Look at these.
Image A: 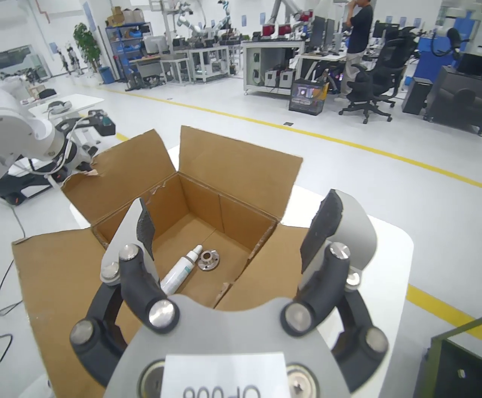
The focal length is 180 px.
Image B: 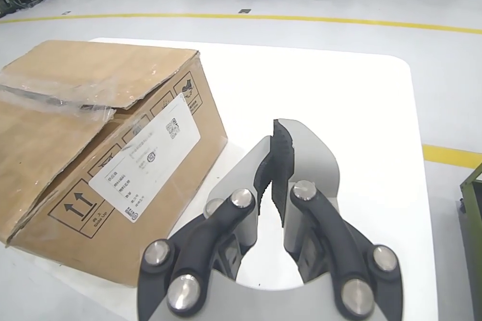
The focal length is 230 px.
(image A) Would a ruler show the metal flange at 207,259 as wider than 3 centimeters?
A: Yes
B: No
A
